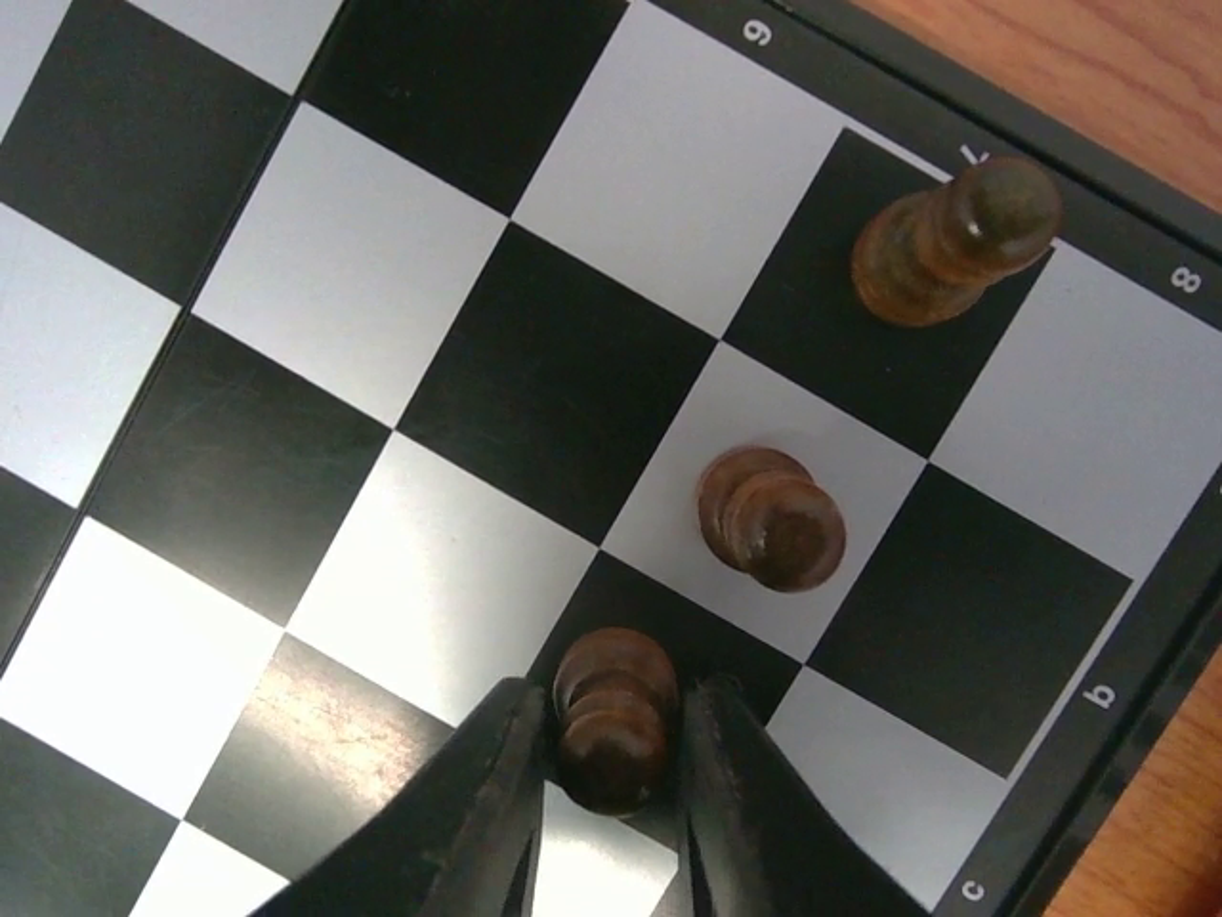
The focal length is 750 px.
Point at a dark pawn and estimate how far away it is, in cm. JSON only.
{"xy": [615, 734], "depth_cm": 8.2}
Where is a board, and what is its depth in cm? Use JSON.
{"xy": [316, 258], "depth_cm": 9.9}
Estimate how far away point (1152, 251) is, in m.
0.095
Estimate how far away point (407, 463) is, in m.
0.100
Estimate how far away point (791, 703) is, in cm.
10.0
